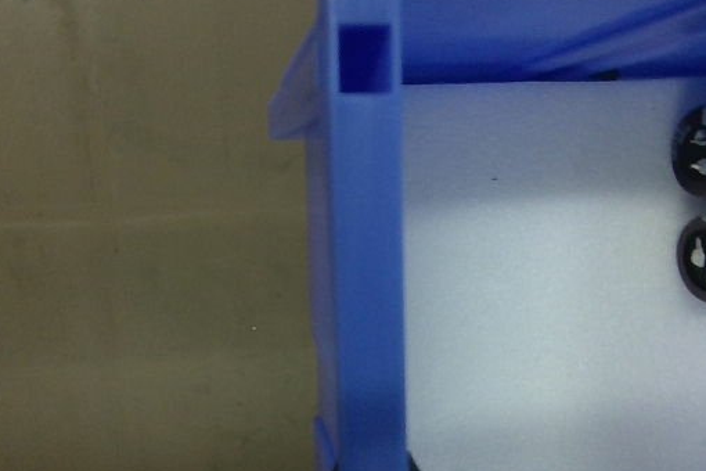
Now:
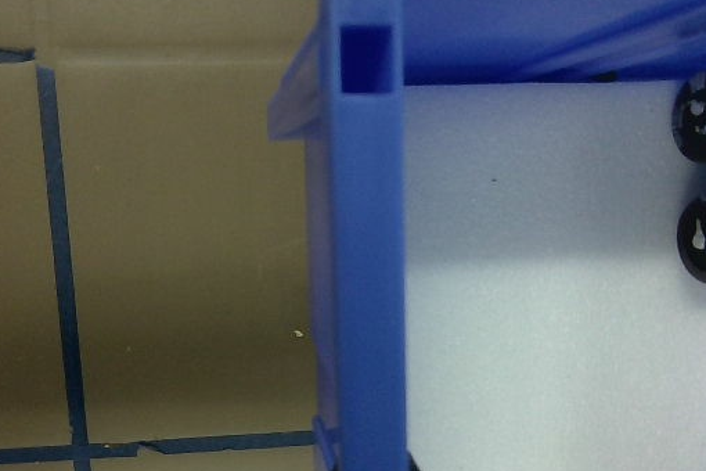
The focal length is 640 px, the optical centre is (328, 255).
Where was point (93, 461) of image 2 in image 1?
out of view
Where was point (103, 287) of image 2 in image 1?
out of view
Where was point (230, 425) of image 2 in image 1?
out of view
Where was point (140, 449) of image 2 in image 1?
out of view
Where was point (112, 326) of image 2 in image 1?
out of view
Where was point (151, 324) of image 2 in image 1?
out of view
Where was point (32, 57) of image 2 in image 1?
out of view
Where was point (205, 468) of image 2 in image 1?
out of view
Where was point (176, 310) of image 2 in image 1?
out of view
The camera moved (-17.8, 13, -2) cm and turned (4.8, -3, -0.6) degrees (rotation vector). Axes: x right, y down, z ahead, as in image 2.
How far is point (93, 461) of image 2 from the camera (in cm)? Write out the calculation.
Same point in image 1: out of view, so can't triangulate
Estimated depth ≈ 39.8 cm
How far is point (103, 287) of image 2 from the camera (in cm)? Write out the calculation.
Same point in image 1: out of view, so can't triangulate
Estimated depth ≈ 38.3 cm
